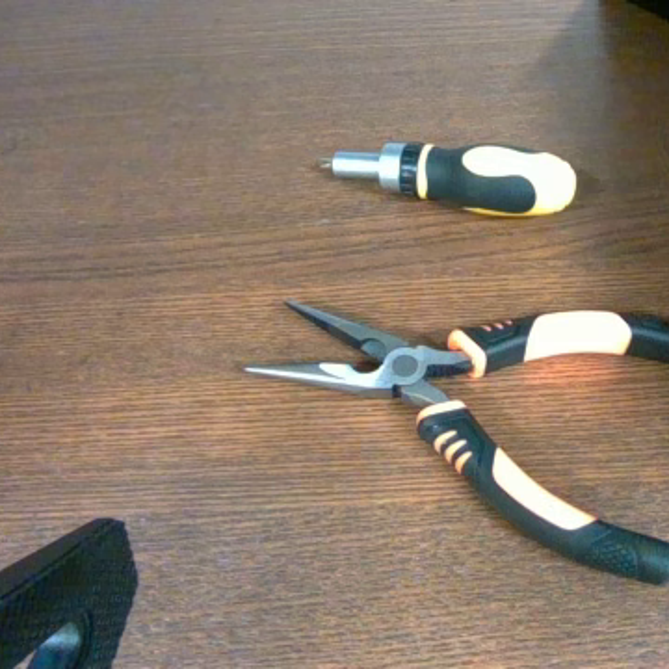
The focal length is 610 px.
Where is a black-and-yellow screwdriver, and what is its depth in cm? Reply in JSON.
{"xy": [459, 175], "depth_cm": 25.7}
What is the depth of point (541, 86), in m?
0.329
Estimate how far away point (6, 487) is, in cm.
21.1
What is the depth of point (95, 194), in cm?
29.3
